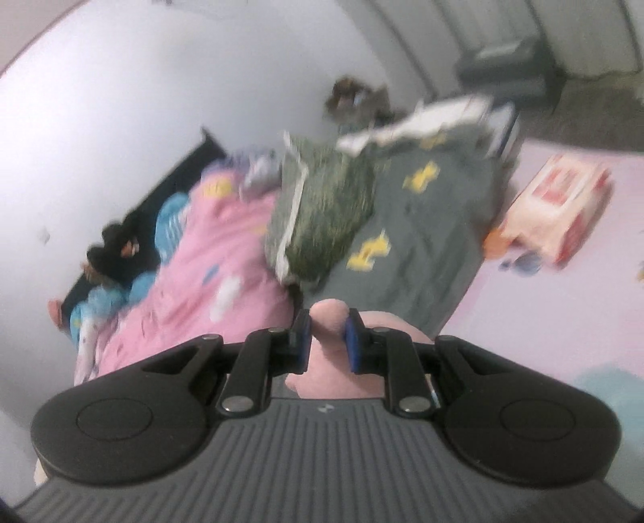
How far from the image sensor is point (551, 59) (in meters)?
1.285

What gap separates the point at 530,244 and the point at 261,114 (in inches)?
98.77

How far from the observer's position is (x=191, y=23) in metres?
1.863

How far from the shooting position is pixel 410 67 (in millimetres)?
2288

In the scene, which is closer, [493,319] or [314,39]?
[493,319]

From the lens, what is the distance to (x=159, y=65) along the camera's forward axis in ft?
6.069

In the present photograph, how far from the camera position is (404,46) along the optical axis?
6.993ft

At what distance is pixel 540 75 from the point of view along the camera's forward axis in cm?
107.8

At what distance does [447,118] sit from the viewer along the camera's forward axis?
0.605 m

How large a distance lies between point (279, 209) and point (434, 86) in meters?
2.391

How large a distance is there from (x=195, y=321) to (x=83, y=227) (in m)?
2.138

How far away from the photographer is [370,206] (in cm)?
64.4

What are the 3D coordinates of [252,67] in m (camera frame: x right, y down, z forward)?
(-0.666, -1.620, 2.245)

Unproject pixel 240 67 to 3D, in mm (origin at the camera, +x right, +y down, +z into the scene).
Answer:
(-766, -1594, 2192)

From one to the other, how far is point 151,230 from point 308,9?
7.437 feet

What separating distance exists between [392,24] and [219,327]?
267.0 centimetres

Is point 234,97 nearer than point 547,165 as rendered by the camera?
No

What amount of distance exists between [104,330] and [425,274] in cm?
147.6

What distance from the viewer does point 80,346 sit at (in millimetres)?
993

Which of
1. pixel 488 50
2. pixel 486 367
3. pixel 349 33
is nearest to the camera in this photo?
pixel 486 367

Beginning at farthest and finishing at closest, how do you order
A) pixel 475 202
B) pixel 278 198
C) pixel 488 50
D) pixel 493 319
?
pixel 488 50 → pixel 278 198 → pixel 475 202 → pixel 493 319

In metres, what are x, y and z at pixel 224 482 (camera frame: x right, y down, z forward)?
(-0.018, 0.040, 0.037)
